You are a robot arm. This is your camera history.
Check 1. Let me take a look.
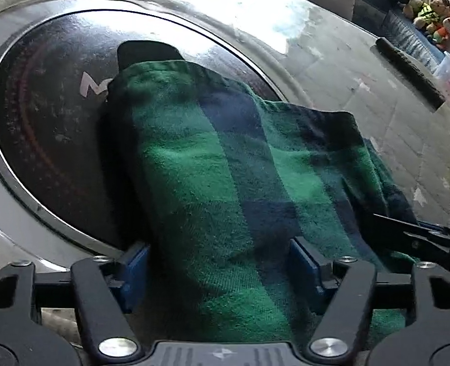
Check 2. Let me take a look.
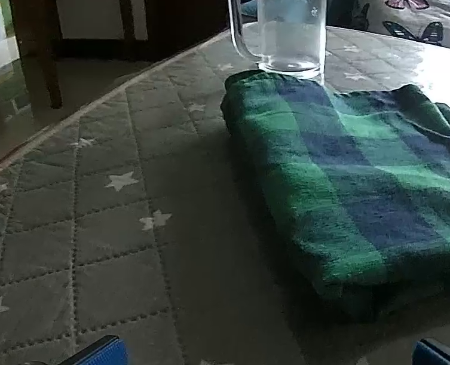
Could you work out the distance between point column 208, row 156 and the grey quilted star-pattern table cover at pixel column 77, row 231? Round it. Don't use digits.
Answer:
Twelve centimetres.
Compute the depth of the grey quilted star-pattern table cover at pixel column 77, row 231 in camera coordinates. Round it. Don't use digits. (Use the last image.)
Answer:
Twenty-nine centimetres.
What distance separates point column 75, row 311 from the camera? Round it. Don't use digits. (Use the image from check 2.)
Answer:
Twenty-three centimetres.
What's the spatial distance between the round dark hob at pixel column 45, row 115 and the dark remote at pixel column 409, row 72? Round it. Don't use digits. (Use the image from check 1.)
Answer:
Fifty-nine centimetres.
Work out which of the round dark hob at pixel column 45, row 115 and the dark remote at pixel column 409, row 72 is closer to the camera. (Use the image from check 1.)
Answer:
The round dark hob.
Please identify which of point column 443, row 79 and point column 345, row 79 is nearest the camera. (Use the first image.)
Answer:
Point column 345, row 79.
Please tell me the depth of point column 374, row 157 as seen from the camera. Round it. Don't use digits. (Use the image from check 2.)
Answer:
Twenty-nine centimetres.
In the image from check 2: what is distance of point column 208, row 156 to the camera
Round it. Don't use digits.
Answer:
Thirty-six centimetres.
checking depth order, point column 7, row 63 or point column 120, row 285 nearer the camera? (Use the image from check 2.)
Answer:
Point column 120, row 285.
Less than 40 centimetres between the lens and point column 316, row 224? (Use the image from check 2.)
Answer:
Yep.
